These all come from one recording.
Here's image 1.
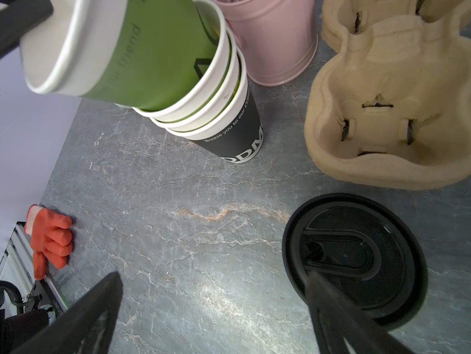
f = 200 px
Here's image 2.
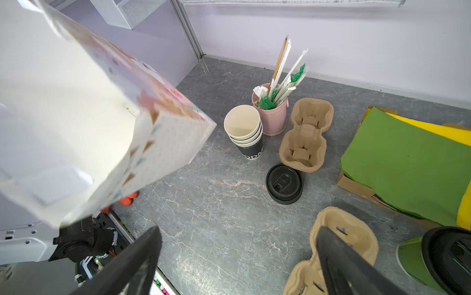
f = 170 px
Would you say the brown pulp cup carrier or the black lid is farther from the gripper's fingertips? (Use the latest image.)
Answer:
brown pulp cup carrier
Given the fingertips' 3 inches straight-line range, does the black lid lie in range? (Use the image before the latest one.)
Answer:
No.
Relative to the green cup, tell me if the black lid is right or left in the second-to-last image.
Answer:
right
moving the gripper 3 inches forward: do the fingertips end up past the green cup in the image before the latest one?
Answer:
Yes.
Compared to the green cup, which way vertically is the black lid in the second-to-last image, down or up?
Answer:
down
